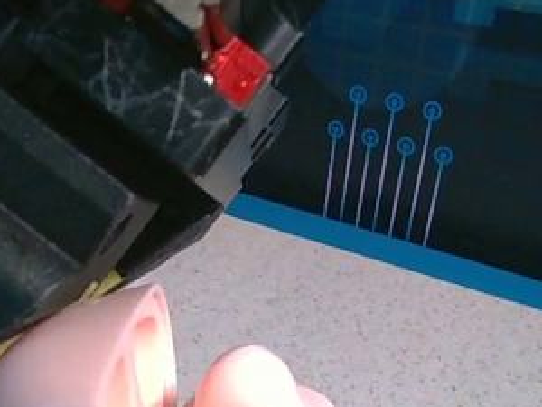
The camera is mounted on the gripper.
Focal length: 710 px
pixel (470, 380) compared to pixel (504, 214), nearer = Pixel (470, 380).
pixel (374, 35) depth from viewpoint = 66.3 centimeters.
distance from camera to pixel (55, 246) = 7.1 centimeters.
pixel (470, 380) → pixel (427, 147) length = 24.6 centimeters.
